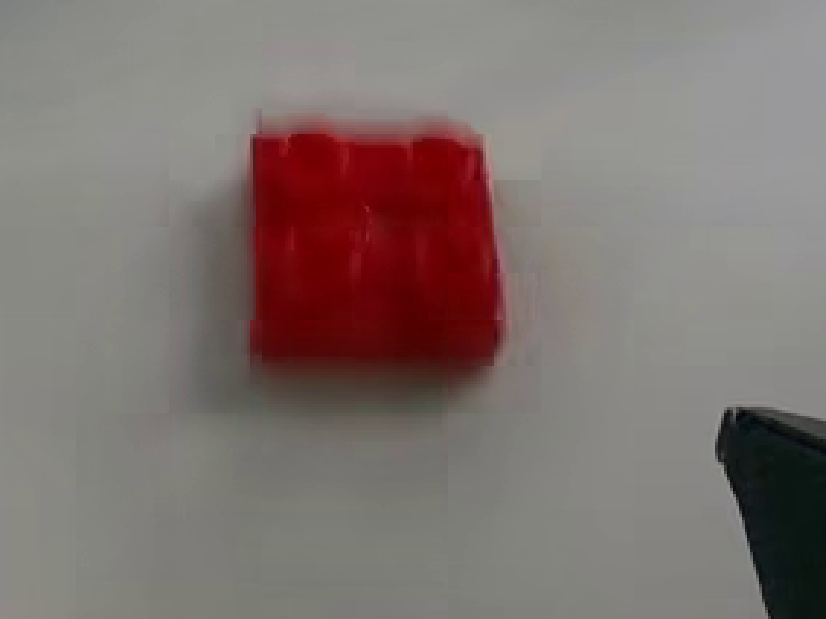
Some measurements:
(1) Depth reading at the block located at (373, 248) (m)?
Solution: 0.146 m.
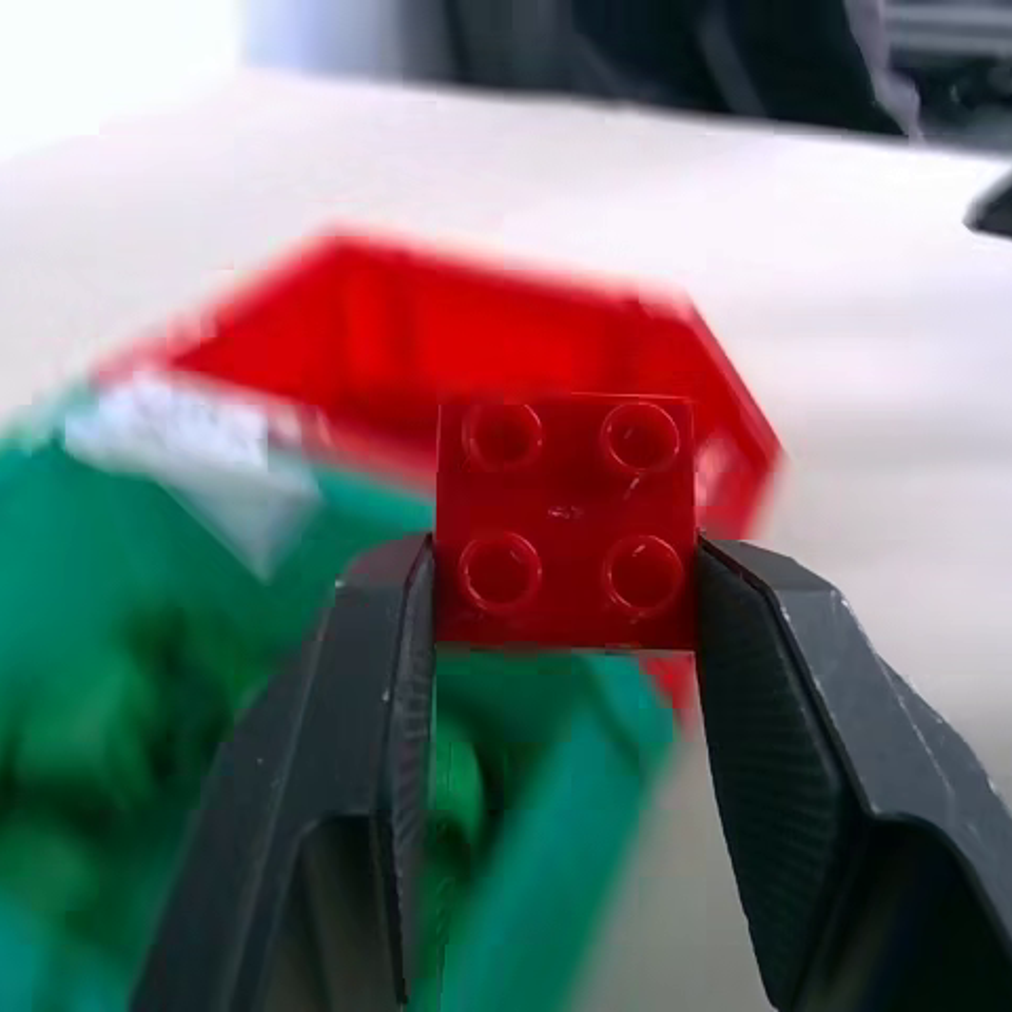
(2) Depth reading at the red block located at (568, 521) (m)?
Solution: 0.094 m.
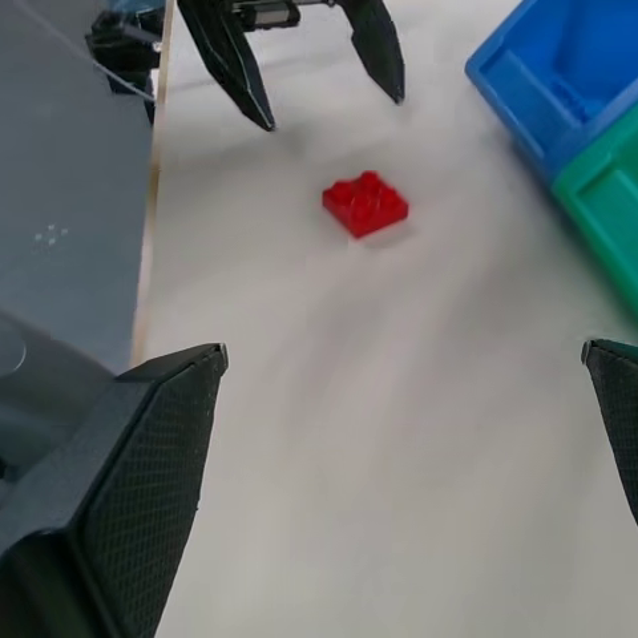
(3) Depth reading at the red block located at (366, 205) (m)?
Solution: 0.258 m.
